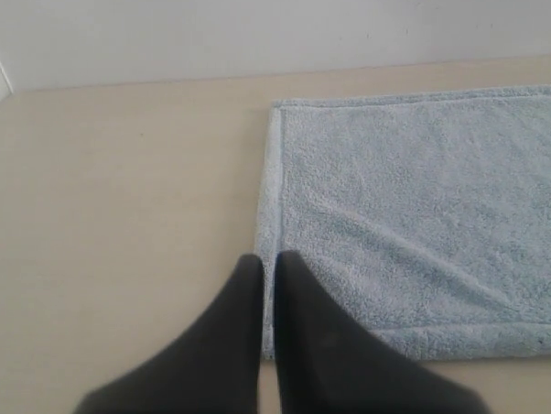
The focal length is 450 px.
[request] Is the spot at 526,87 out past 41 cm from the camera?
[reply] Yes.
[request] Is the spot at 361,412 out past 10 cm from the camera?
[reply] No.
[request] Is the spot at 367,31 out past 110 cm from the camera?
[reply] No.
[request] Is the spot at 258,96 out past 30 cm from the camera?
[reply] Yes.
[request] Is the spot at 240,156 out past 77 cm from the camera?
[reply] No.
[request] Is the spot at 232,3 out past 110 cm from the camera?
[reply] No.
